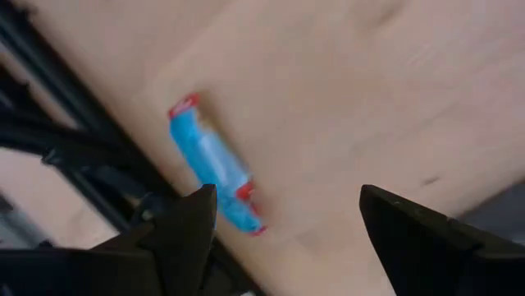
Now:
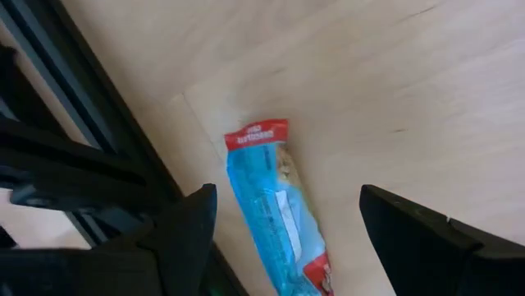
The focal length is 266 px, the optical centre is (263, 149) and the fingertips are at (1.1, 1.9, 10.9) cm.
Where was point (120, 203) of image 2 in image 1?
[107, 162]
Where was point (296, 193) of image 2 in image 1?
[214, 137]
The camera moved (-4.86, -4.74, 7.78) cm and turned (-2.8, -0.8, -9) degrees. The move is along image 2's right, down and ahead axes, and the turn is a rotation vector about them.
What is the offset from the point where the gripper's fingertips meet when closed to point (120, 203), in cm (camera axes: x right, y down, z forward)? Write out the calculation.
Same point in image 1: (107, 162)
Lens distortion: small
With the camera's turn undone = (107, 162) rotated by (2.8, 0.8, 9) degrees = (113, 125)
Shift in y = 125 − 203 = -78 px
Pixels from centre = 125 − 149 = -24 px
Depth = (focal length × move down − pixels from centre × move ahead) / shift = (266 × (-4.74) − (-24) × 7.78) / (-78) = (-1260.84 − (-186.72)) / (-78) = -1074.12 / (-78) = 13.8 cm
Right of the camera = (x − centre x) × depth / focal length = (120 − 263) × 13.8 / 266 = -7.4 cm
Down from the camera = (y − centre y) × depth / focal length = (203 − 149) × 13.8 / 266 = 2.8 cm
From the fingertips = (right, down, depth) − fingertips = (-7.4, 2.8, 13.8) − (1.1, 1.9, 10.9) = (-8.5, 0.9, 2.9) cm
Between the fingers? no
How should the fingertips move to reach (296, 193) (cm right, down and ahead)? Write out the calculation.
Same point in image 1: (214, 137)
Lens distortion: small
With the camera's turn undone = (214, 137) rotated by (2.8, 0.8, 9) degrees = (221, 117)
Shift in y = 117 − 193 = -76 px
Pixels from centre = 117 − 149 = -32 px
Depth = (focal length × move down − pixels from centre × move ahead) / shift = (266 × (-4.74) − (-32) × 7.78) / (-76) = (-1260.84 − (-248.96)) / (-76) = -1011.88 / (-76) = 13.3 cm
Right of the camera = (x − centre x) × depth / focal length = (296 − 263) × 13.3 / 266 = 1.7 cm
Down from the camera = (y − centre y) × depth / focal length = (193 − 149) × 13.3 / 266 = 2.2 cm
From the fingertips = (right, down, depth) − fingertips = (1.7, 2.2, 13.3) − (1.1, 1.9, 10.9) = (0.6, 0.3, 2.4) cm
Between the fingers? no
